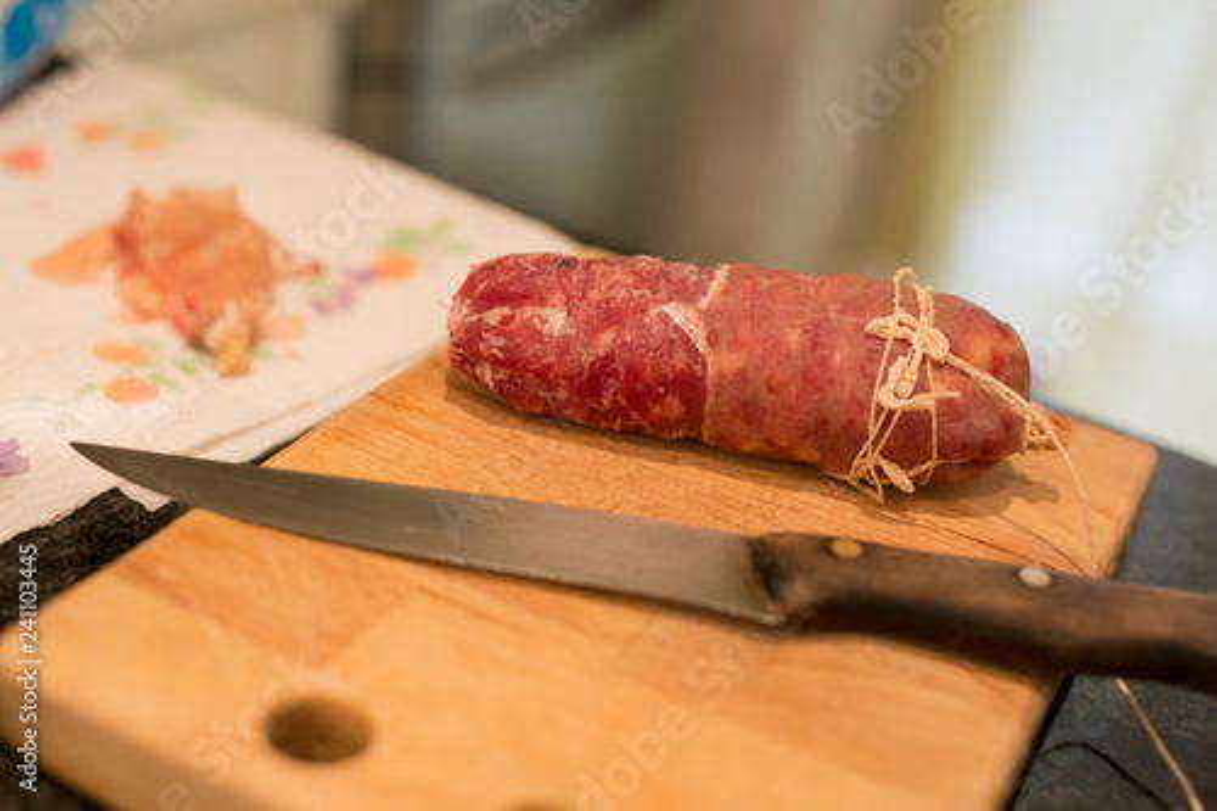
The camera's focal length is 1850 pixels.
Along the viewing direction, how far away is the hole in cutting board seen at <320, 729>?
39.0 cm, roughly.
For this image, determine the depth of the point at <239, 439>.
About 49.0 cm from the camera.
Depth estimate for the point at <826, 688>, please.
That's 40.1 cm.
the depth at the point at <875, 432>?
Around 44.3 cm.
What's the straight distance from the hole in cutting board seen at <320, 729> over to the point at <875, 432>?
It's about 14.9 cm.
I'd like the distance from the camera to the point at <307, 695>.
The depth is 38.6 cm.
